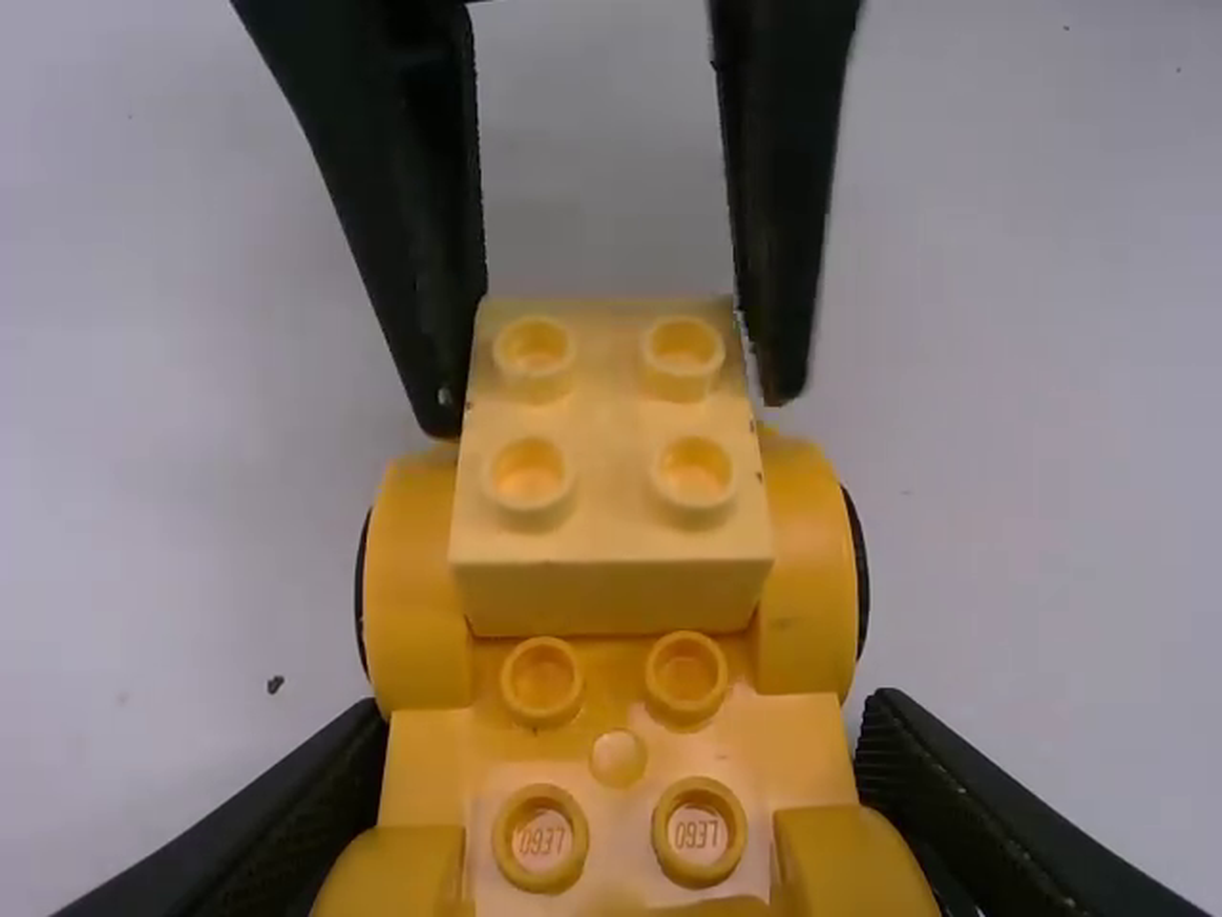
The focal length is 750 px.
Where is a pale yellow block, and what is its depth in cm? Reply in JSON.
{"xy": [569, 543], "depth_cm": 7.4}
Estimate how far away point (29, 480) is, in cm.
12.5
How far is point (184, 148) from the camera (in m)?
0.177
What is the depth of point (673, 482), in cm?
7.9
